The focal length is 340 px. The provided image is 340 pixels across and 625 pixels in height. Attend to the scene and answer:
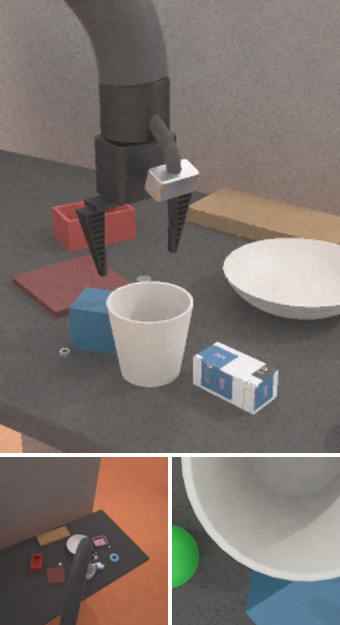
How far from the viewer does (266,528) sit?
0.151 m

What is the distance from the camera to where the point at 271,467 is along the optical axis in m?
0.188

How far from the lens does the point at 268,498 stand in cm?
17.8

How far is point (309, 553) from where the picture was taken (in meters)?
0.139

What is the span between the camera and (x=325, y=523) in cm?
15.6

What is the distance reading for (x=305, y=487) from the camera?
19.1 centimetres

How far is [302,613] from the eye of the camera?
16.8 centimetres

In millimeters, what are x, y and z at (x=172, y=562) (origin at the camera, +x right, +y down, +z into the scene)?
(-43, 11, 179)

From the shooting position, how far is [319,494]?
0.606ft

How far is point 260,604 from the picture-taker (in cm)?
16.7
